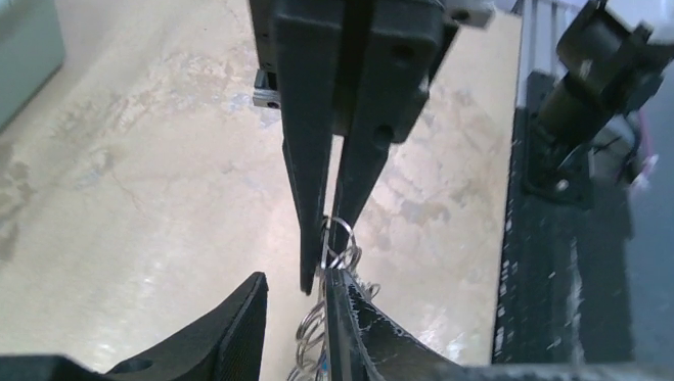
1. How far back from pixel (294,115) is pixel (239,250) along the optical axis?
195 millimeters.
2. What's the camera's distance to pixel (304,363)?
305 millimeters.
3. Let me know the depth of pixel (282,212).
378 millimeters.
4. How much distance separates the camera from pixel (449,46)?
166 millimeters.
